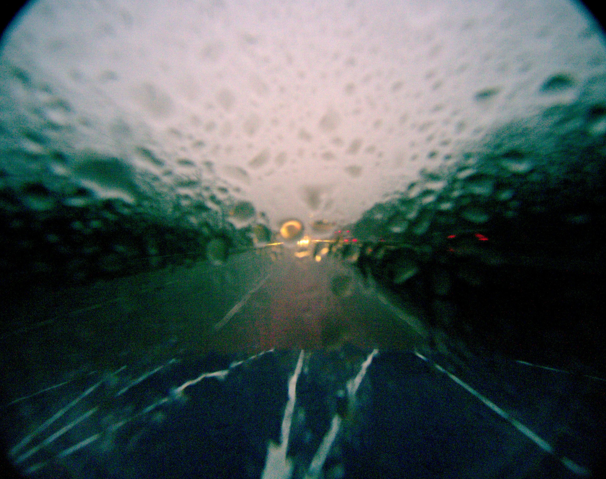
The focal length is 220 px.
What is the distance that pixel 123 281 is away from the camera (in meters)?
10.3

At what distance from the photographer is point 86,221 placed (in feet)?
88.6

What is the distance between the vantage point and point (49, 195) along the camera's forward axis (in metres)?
35.4

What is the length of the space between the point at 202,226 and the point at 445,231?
66.3 metres

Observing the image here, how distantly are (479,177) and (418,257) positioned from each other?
55822 mm

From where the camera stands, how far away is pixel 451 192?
7247 centimetres

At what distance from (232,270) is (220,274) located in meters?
1.26

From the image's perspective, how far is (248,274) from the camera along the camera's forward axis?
1089 centimetres

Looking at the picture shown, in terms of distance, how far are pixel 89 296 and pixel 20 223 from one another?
73.8ft

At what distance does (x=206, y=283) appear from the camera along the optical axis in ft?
29.4

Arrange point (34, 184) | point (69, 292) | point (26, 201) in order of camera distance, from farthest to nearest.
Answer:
point (34, 184) → point (26, 201) → point (69, 292)

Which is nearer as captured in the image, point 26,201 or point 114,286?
point 114,286

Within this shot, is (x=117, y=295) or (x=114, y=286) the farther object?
(x=114, y=286)

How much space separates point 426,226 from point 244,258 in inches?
2403

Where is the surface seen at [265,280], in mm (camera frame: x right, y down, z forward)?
(-1566, 1737, 9030)

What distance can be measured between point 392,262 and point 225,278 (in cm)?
732

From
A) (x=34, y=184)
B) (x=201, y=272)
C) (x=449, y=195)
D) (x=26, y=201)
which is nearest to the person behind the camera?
(x=201, y=272)

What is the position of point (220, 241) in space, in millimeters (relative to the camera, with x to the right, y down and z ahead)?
(-23005, 638, 59618)

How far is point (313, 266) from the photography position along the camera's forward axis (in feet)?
36.7

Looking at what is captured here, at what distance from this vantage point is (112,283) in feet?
32.2

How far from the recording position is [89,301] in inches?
259

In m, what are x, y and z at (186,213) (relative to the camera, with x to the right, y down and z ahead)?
(-31.77, -6.90, 58.58)

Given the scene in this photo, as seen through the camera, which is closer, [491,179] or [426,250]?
[426,250]
